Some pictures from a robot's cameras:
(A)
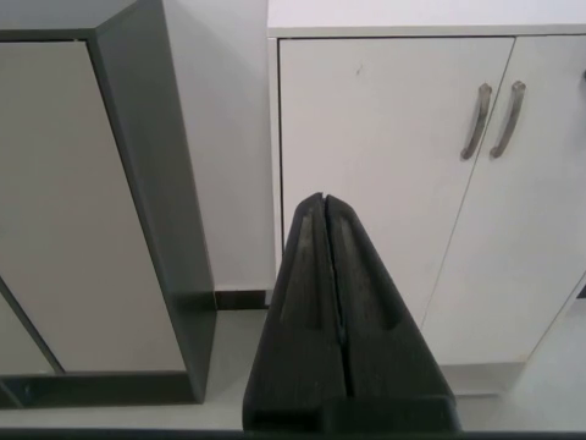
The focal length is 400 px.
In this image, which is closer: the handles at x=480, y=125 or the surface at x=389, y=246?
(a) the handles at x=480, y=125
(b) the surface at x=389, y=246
a
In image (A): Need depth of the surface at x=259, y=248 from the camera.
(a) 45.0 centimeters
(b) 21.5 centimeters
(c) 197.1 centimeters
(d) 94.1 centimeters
d
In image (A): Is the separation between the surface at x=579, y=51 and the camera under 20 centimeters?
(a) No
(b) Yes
a
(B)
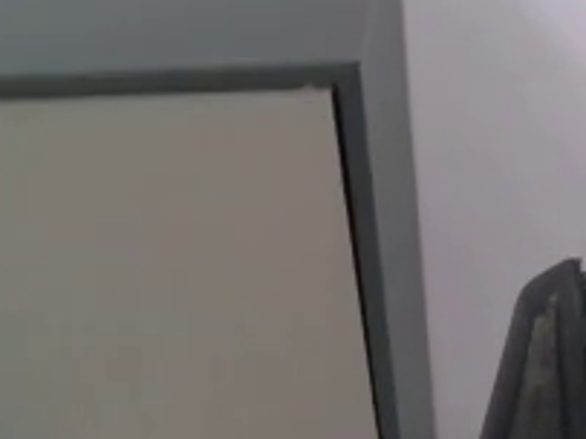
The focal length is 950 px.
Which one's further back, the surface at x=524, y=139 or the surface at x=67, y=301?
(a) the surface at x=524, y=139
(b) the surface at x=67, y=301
a
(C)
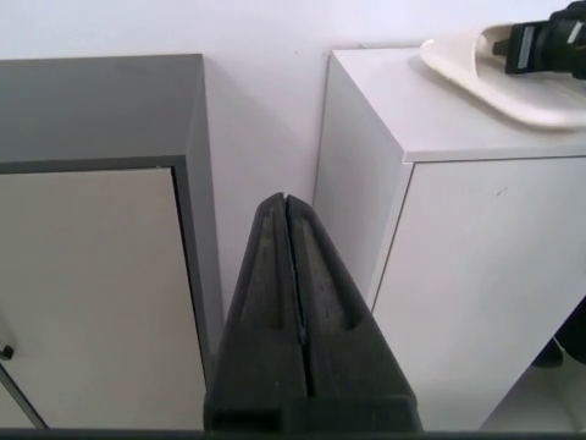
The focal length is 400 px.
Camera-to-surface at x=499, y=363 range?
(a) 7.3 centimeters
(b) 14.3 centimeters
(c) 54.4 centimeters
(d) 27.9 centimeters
c
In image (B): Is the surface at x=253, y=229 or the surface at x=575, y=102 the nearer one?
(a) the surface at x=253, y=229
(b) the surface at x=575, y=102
a
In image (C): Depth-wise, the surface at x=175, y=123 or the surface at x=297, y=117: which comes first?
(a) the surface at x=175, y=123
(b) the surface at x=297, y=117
a
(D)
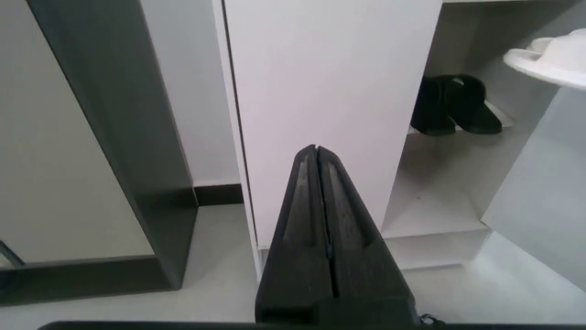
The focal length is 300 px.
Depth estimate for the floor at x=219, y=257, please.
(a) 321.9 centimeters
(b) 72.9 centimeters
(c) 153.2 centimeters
b
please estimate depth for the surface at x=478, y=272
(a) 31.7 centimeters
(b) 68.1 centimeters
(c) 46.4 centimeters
b
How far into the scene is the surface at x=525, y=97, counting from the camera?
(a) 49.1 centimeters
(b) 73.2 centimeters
a
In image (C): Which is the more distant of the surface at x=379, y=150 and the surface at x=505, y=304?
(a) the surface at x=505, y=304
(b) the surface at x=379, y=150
a
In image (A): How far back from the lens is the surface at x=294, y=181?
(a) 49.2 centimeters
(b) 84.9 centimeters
a
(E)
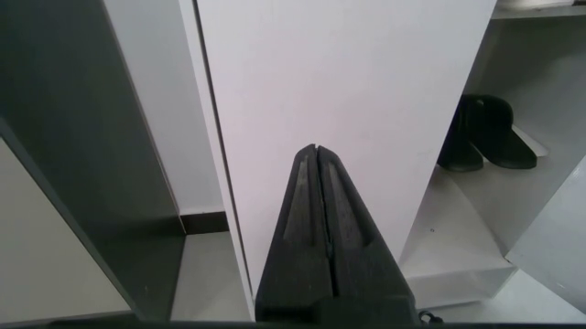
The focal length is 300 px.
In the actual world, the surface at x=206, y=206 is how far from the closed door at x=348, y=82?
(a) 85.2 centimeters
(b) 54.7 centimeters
b
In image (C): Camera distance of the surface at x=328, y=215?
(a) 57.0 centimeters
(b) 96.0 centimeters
a
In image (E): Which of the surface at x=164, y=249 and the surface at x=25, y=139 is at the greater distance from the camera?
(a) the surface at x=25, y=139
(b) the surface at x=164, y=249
b
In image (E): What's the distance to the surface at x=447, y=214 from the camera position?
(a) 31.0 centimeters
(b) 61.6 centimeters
b
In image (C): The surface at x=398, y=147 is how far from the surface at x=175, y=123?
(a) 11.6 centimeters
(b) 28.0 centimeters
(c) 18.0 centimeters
c
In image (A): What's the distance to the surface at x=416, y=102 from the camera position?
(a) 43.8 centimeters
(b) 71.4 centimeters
a
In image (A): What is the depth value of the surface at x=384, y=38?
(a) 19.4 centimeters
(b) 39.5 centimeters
b
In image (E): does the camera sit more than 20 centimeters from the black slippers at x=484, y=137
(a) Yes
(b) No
a
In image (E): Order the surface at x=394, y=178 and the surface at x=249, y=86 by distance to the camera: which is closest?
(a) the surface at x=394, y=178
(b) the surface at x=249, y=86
b
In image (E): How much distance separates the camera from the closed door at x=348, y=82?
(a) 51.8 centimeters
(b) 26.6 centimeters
b
